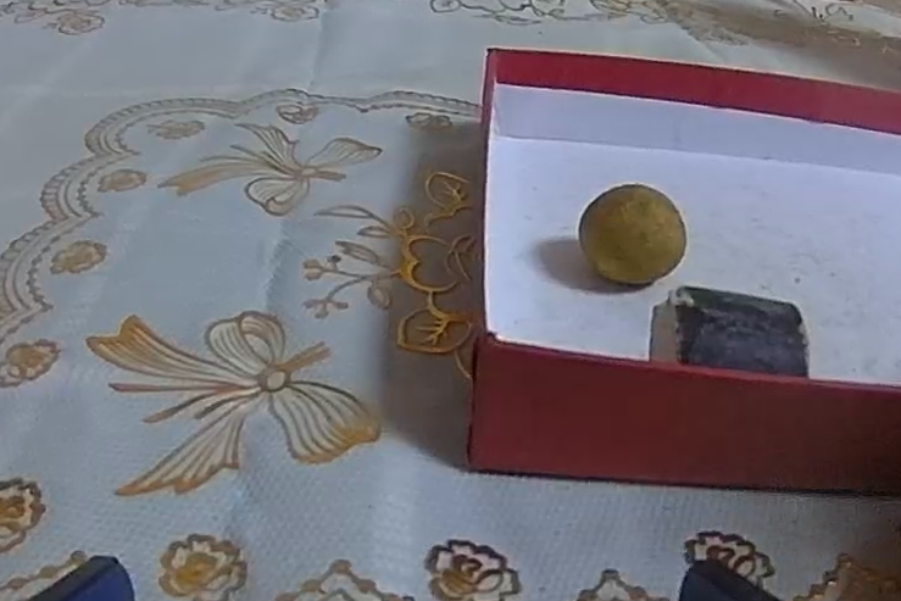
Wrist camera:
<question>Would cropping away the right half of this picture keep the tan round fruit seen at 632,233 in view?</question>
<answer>No.</answer>
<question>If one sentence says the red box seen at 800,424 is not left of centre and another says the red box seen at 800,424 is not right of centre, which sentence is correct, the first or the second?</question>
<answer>The first.</answer>
